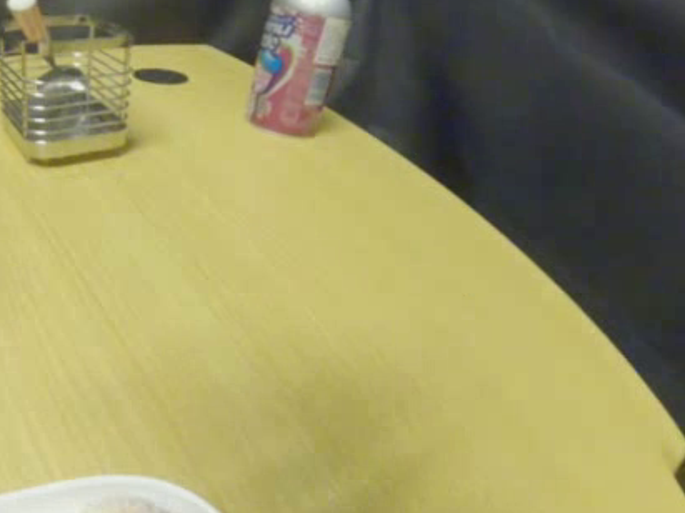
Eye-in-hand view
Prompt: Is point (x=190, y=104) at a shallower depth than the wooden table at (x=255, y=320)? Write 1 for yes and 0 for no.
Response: 0

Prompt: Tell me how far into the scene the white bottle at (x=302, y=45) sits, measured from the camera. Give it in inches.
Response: About 17.1 inches from the camera.

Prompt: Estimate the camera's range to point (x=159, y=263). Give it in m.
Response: I'd say 0.277 metres.

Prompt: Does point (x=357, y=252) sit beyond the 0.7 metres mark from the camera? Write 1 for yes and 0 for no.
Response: 0

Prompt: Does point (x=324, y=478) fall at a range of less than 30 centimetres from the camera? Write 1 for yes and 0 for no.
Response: 1

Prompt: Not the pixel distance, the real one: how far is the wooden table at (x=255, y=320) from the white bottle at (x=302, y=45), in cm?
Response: roughly 29.6 centimetres

